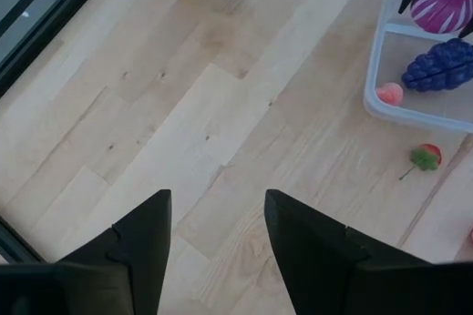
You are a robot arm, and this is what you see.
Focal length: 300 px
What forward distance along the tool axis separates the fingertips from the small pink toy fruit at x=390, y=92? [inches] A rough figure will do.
8 inches.
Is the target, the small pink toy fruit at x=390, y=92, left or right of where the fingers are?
Right.
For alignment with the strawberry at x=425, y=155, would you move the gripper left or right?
Right.
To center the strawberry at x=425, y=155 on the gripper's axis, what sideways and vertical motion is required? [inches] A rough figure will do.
Right by 9 inches; down by 2 inches.
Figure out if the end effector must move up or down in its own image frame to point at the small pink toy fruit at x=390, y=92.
Up.
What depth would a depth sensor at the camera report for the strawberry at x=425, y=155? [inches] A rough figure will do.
12 inches.
